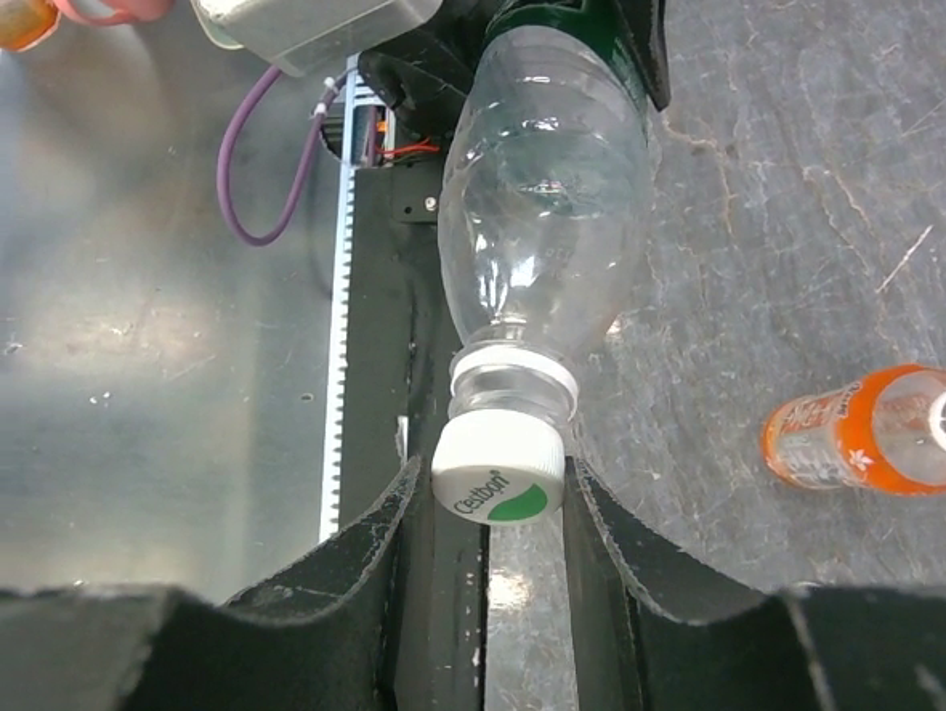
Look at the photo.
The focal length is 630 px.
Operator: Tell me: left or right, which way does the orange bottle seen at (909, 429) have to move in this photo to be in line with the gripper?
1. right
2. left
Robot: 2
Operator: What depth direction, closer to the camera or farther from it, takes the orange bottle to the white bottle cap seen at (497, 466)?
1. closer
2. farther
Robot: 1
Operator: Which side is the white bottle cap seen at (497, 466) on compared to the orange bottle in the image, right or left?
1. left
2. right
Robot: 1
